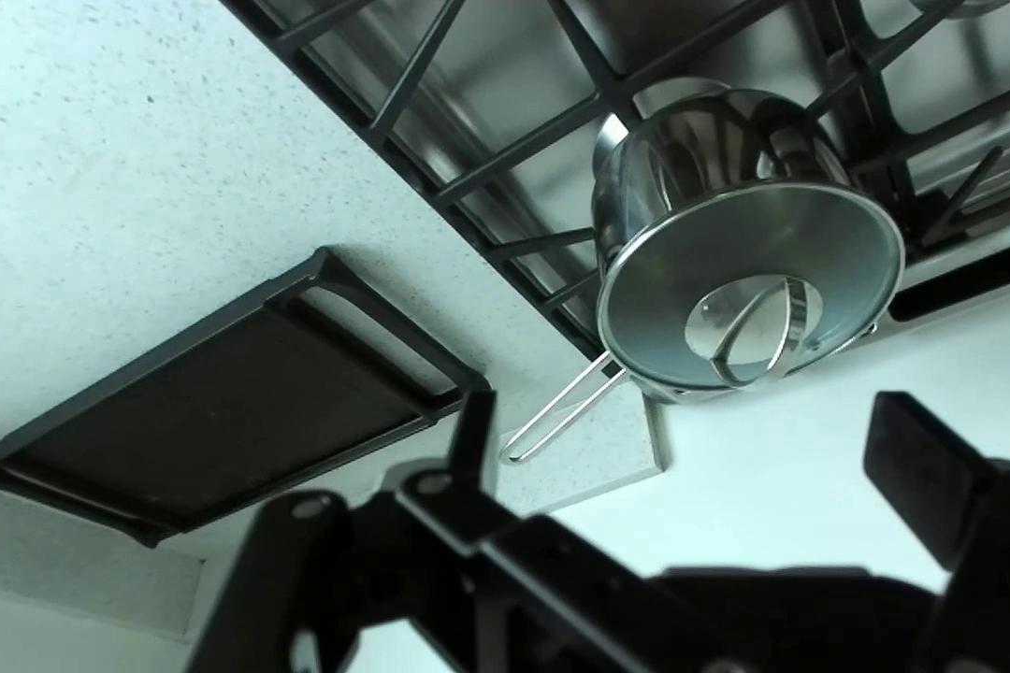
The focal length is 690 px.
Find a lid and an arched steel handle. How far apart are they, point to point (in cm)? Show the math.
Lid: pixel (750, 283), depth ≈ 37.3 cm
Arched steel handle: pixel (787, 286), depth ≈ 36.6 cm
Offset in the image plane ≈ 1.8 cm
Depth offset = 37.3 - 36.6 = 0.7 cm
Distance = √(offset in the image plane² + depth offset²) = √(1.8² + 0.7²) = 1.9 cm
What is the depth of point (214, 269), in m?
0.545
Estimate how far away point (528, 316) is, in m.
0.610
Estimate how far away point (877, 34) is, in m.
0.436
